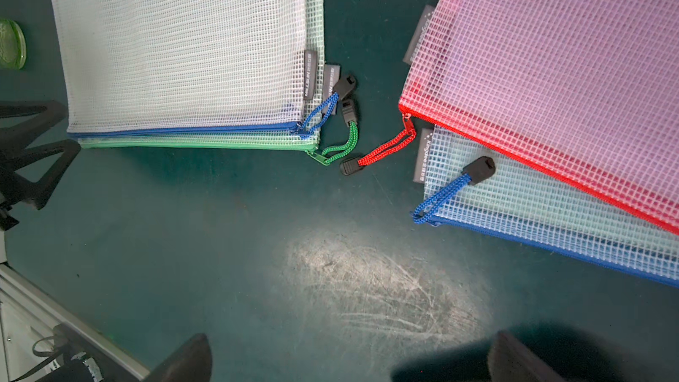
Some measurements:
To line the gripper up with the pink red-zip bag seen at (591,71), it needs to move 13.7 cm right.
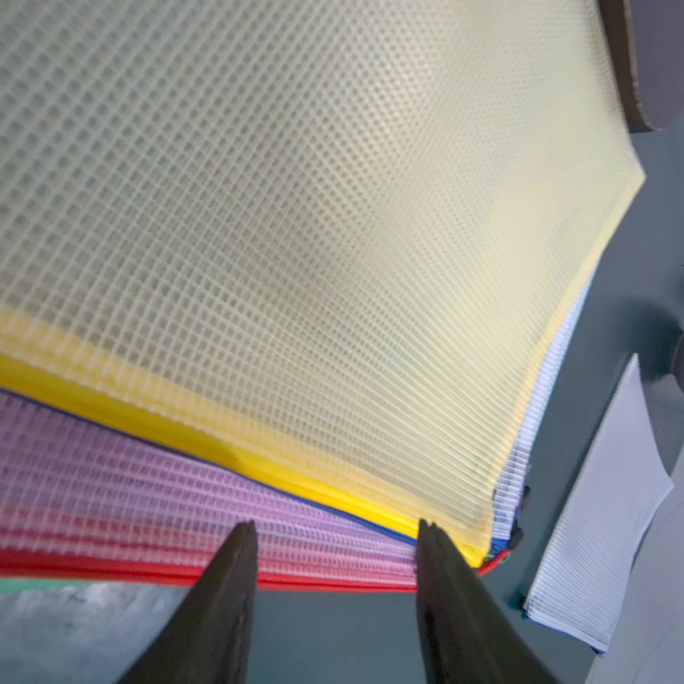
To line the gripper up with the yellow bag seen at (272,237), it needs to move 1.9 cm left.
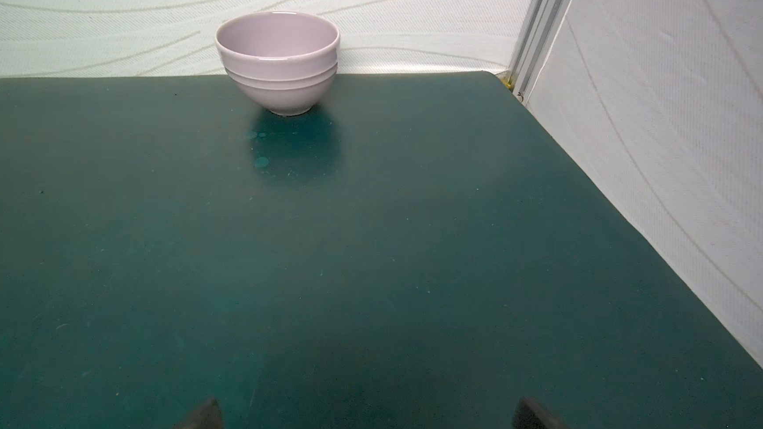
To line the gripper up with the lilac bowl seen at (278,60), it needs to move 8.0 cm left.
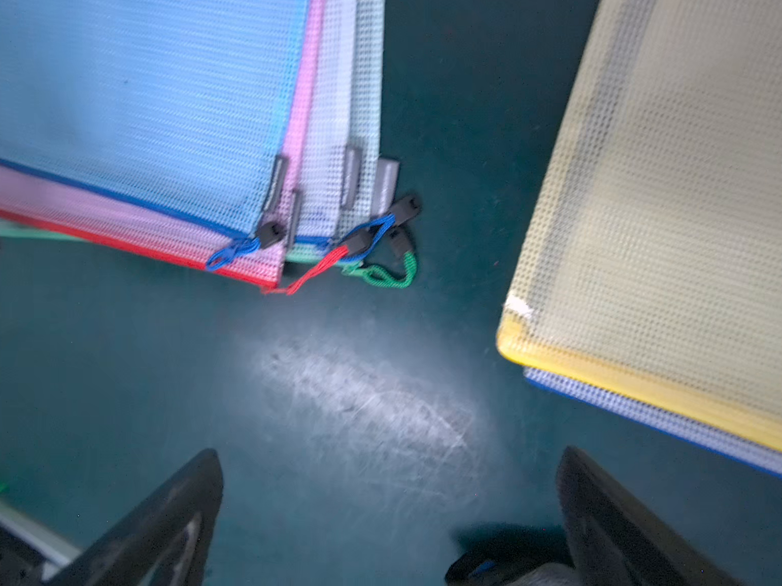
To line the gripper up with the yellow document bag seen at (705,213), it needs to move 16.3 cm right.
